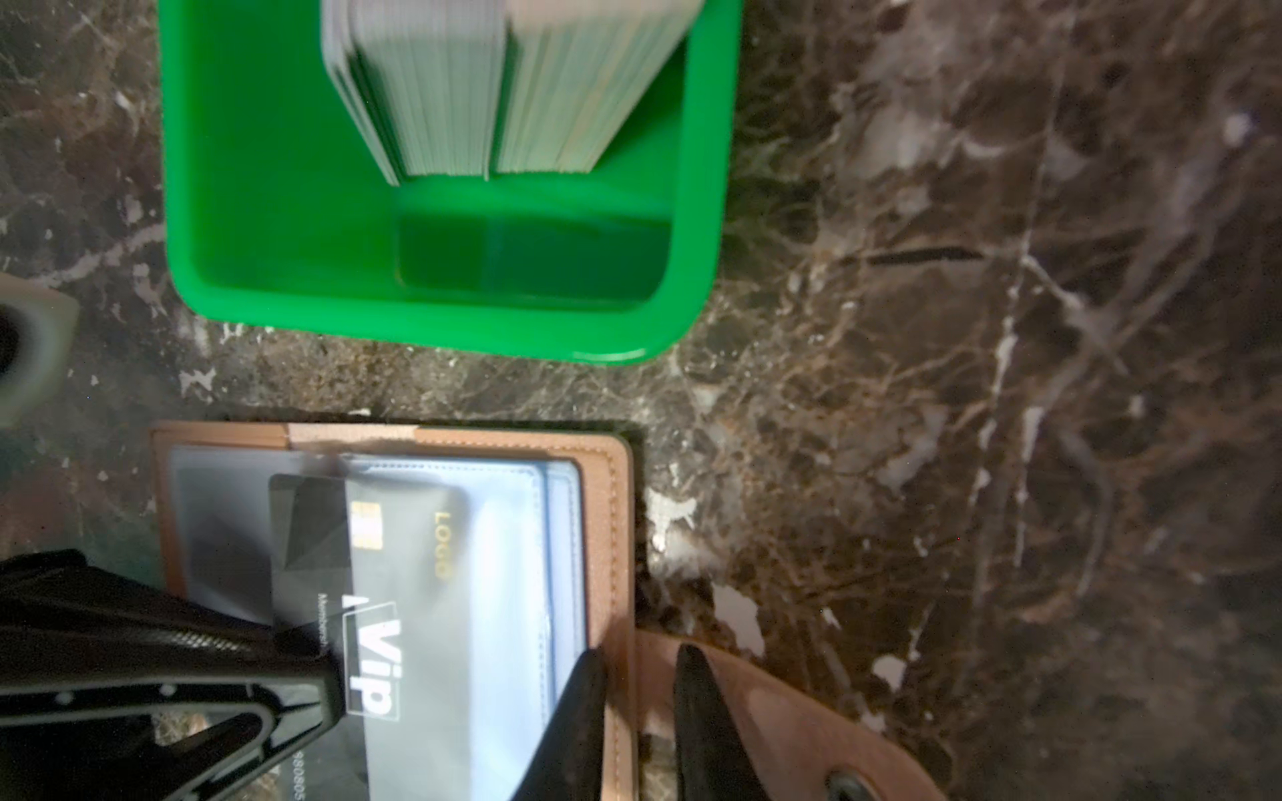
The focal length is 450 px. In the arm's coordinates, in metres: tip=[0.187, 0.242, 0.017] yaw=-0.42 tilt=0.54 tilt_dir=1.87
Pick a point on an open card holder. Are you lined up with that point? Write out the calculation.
Open card holder: at (618, 555)
Spot straight below the gripper: (635, 665)
Offset right in the picture ≈ -0.003 m
Offset up in the picture ≈ 0.023 m
Picture right, in the arm's axes = (cos(yaw), sin(yaw)) = (cos(-0.42), sin(-0.42)) = (0.913, -0.408)
Picture up, in the arm's axes = (-sin(yaw), cos(yaw)) = (0.408, 0.913)
Move = offset right × picture right + offset up × picture up = -0.003 × (0.913, -0.408) + 0.023 × (0.408, 0.913) = (0.007, 0.022) m
New position = tip + move = (0.187, 0.242) + (0.007, 0.022) = (0.194, 0.264) m
Length of the move = √(0.007² + 0.022²) = 0.023 m
Lined up (within 0.02 m)? 0.023 ≥ 0.02, so no
